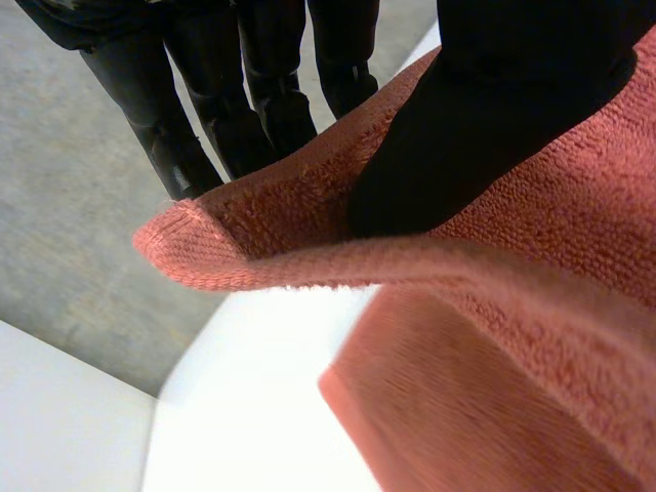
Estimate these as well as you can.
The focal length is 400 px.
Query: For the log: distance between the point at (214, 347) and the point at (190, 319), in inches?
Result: 4.3
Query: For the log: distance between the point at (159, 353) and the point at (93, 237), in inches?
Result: 7.0
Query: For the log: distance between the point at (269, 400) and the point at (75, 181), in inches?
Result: 15.0
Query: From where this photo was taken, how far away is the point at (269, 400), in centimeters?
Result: 28.6
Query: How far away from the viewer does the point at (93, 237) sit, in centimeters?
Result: 50.2
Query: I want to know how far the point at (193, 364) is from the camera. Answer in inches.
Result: 19.6
